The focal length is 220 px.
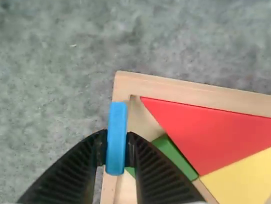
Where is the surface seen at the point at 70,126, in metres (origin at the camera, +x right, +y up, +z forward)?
(-0.042, -0.016, 0.145)

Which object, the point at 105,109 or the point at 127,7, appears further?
the point at 105,109

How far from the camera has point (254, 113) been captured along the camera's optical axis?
12.3cm

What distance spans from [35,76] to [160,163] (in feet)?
0.277

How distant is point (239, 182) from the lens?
147 millimetres

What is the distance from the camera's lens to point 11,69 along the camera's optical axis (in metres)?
0.128

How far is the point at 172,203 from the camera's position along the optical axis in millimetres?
81

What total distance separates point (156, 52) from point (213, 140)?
0.199 feet

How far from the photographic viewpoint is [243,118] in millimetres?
125

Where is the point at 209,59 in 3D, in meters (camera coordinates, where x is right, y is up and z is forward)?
(0.039, 0.022, 0.119)

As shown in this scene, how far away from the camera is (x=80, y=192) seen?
0.085 metres

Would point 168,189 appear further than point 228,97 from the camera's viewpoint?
No

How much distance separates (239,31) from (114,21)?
0.062m

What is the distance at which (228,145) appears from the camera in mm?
133

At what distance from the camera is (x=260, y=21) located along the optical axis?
109 millimetres

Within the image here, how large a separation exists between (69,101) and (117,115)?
0.036 m

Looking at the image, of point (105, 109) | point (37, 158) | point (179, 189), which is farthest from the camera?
point (37, 158)

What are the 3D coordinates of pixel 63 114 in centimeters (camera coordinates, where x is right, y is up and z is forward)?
(-4.5, -0.8, 14.1)

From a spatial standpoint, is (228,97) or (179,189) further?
(228,97)

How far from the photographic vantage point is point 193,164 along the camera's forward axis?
0.465 ft

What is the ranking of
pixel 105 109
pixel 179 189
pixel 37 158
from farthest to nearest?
1. pixel 37 158
2. pixel 105 109
3. pixel 179 189

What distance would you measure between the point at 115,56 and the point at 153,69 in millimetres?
22
